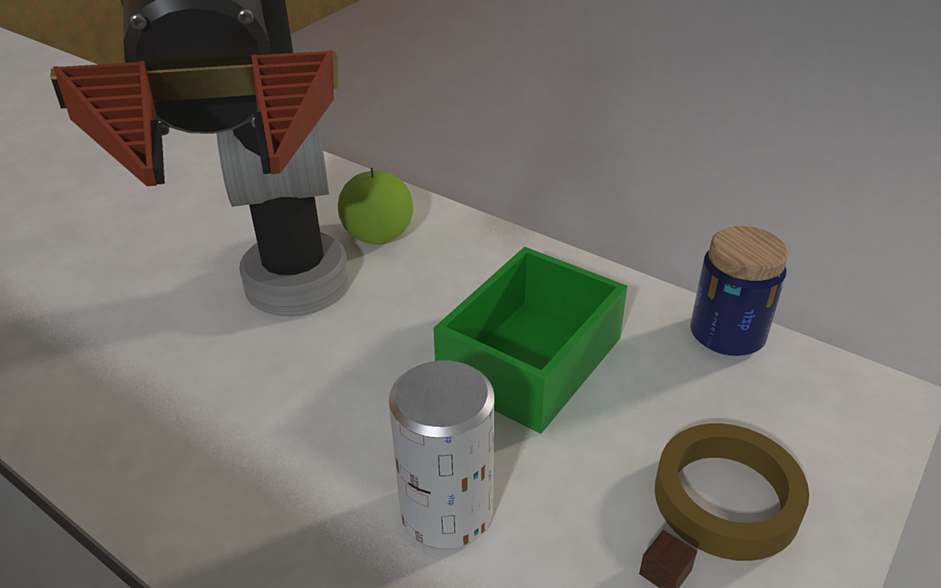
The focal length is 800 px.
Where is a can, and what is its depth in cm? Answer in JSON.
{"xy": [443, 452], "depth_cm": 48.1}
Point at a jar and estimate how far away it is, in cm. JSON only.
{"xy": [739, 290], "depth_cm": 64.6}
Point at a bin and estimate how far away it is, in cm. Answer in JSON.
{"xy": [534, 333], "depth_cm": 71.8}
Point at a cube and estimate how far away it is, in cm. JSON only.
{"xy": [667, 561], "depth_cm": 50.9}
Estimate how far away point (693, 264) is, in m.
2.270
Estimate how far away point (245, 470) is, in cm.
60.3
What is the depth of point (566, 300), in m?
0.720
